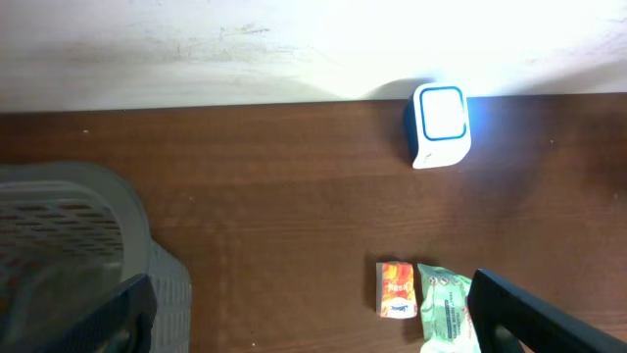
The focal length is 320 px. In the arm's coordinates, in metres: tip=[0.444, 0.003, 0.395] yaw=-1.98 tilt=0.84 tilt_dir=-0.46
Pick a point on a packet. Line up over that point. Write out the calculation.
Packet: at (397, 307)
Where the gripper would land: (295, 300)
Gap right in the picture ≈ 0.145 m
Gap up in the picture ≈ -0.008 m
Picture right, in the arm's axes = (cos(yaw), sin(yaw)) = (cos(-1.98), sin(-1.98)) = (-0.398, -0.917)
Picture up, in the arm's axes = (-sin(yaw), cos(yaw)) = (0.917, -0.398)
Move = gap right * picture right + gap up * picture up = 0.145 * (-0.398, -0.917) + (-0.008) * (0.917, -0.398) = (-0.065, -0.130) m
Target = tip + move = (0.444, 0.003) + (-0.065, -0.130) = (0.379, -0.127) m
Distance to move = sqrt((-0.065)^2 + (-0.130)^2) = 0.145 m
Already lined up (within 0.02 m)? 0.145 >= 0.02, so no
